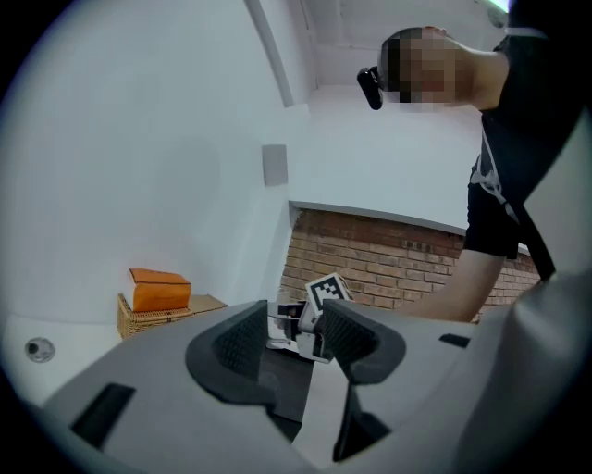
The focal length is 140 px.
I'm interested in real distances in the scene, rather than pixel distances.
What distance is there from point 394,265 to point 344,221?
1.291 ft

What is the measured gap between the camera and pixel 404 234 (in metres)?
0.726

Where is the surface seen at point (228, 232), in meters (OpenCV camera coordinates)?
(-0.298, -0.015, 0.579)

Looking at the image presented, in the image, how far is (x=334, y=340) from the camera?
0.094m

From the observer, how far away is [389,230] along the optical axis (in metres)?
0.757

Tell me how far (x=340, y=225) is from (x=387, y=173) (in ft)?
1.385

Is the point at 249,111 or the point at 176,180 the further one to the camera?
the point at 249,111

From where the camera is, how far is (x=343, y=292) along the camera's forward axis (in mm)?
236

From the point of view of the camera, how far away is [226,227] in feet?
1.830

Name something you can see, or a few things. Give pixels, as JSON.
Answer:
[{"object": "tray", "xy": [282, 380]}, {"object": "orange box", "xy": [158, 289]}]

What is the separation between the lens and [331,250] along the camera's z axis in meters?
0.807

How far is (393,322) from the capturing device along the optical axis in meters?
0.064

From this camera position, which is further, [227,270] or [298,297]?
[298,297]

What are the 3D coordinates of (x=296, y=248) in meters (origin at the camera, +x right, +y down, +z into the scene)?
(-0.001, 0.077, 0.860)

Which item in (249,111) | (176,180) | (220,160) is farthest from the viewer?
(249,111)

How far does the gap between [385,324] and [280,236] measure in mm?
720

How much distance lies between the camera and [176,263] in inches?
13.89

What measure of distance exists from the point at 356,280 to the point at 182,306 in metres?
0.776
